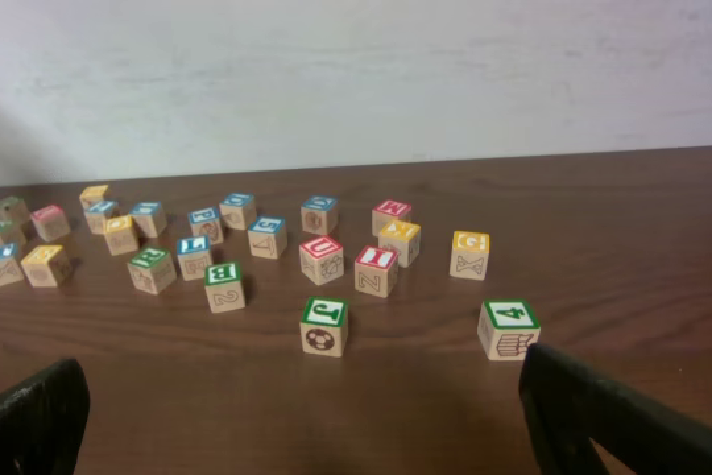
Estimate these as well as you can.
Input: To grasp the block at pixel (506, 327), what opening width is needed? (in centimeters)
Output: 4.0
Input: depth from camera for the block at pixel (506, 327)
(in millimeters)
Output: 286
